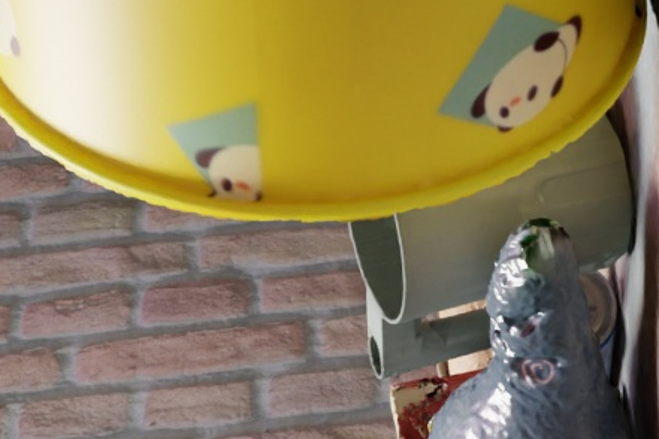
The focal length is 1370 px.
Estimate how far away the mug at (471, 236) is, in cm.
59.5
